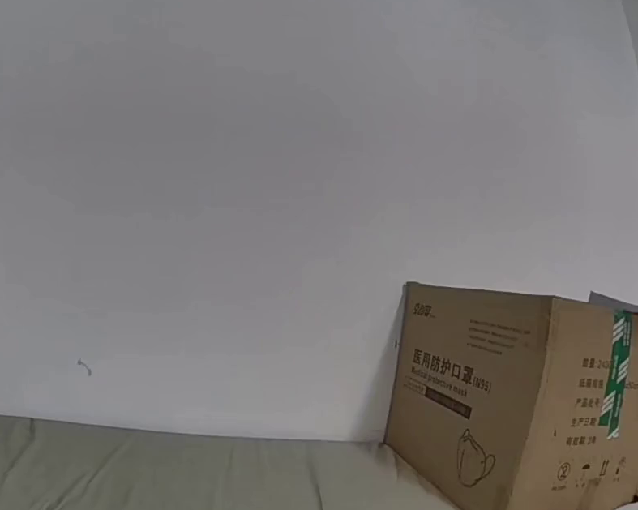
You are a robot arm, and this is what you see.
**Question:** Let me know whether the surface at 284,274 is farther from the camera than 300 cm.
**Answer:** no

**Question:** Which is the more distant of the surface at 306,49 and the surface at 541,440?
**Answer:** The farther one is the surface at 306,49.

**Question:** How far from the camera would you say the surface at 448,107 is? No need to be exact.
**Answer:** Estimated at 153 cm.

**Question:** Tell me the distance from the viewpoint to the surface at 427,383. No need to be exact.
**Answer:** 125 cm.

**Question:** The surface at 337,330 — depth? No need to be exact.
**Answer:** Around 136 cm.

**Question:** If you stretched a string from the surface at 427,383 straight to the surface at 306,49, how long would it be? No need to be exact.
**Answer:** About 103 cm, straight-line.

**Question:** Quick one: depth of the surface at 280,201? No need to be exact.
**Answer:** 132 cm or so.

